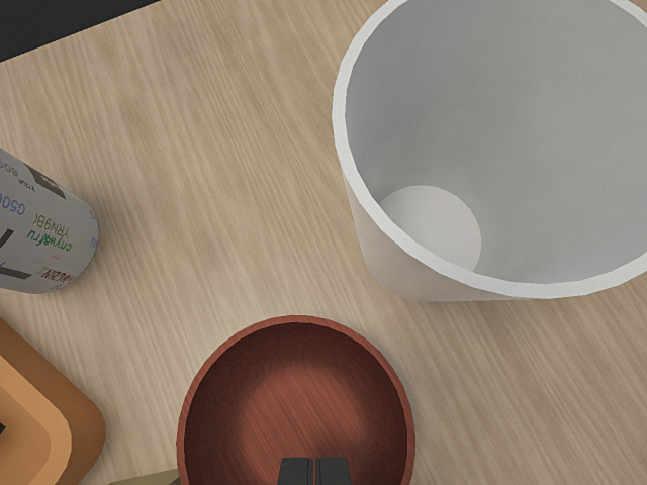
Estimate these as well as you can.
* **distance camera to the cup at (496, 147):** 16 centimeters
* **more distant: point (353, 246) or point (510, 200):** Point (353, 246)
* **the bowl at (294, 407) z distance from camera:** 18 centimeters
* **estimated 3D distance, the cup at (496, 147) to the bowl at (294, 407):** 14 centimeters
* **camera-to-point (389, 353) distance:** 19 centimeters
